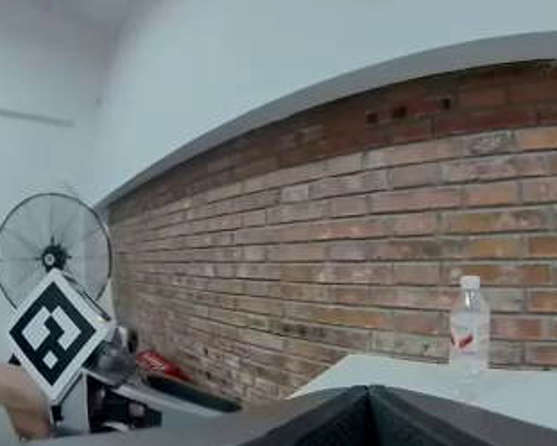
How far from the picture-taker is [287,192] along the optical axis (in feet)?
2.831

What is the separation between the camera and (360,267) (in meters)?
0.665

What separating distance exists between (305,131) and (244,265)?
501 millimetres

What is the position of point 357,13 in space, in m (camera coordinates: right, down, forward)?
(0.156, -0.523, 0.573)

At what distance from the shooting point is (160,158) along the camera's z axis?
1.203 meters

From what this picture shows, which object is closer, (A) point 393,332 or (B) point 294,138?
(A) point 393,332

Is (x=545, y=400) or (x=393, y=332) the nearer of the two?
(x=545, y=400)

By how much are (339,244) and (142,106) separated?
136.4 cm

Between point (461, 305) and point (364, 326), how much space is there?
32.3cm

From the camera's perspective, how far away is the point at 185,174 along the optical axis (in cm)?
133.3

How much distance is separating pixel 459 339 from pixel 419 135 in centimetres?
47.7

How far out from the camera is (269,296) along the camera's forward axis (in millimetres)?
893

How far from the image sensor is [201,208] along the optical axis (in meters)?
1.210

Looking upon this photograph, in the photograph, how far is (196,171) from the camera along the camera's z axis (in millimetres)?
1263

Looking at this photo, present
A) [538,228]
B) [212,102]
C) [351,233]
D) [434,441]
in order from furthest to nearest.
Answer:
[212,102]
[351,233]
[538,228]
[434,441]

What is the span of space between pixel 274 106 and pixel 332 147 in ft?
0.653

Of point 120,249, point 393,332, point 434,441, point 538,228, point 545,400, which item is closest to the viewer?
point 434,441

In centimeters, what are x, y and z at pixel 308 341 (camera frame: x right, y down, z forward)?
(7.8, 35.3, 76.9)

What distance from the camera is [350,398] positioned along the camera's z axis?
0.088 m

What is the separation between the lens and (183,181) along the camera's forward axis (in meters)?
1.339

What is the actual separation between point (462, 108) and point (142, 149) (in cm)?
139.3

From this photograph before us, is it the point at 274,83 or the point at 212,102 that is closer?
the point at 274,83

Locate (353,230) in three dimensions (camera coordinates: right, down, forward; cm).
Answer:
(19.3, 1.7, 68.8)
